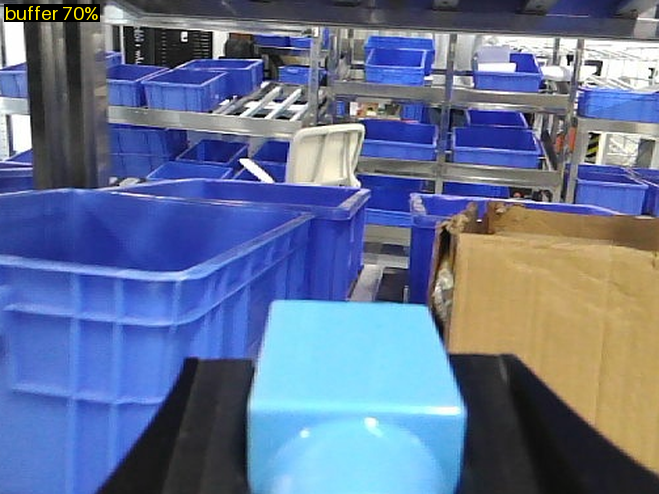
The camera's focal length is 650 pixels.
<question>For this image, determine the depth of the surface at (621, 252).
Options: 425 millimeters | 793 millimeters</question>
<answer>425 millimeters</answer>
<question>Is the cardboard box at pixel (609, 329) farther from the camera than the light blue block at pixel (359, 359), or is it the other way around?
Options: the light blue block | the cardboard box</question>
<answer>the cardboard box</answer>
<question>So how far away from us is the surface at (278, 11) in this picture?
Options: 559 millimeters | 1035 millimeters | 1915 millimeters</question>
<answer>1035 millimeters</answer>
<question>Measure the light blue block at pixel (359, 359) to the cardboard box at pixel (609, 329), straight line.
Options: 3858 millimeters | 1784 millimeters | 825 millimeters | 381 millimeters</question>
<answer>381 millimeters</answer>
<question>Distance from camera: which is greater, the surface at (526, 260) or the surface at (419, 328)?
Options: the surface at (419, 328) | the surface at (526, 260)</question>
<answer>the surface at (526, 260)</answer>
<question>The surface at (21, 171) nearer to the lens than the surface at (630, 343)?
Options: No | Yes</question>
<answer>No</answer>
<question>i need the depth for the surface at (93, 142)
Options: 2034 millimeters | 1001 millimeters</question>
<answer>1001 millimeters</answer>
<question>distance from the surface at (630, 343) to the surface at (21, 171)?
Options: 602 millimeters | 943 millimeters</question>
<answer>943 millimeters</answer>
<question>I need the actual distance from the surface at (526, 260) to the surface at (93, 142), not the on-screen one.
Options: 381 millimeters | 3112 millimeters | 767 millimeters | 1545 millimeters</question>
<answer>767 millimeters</answer>
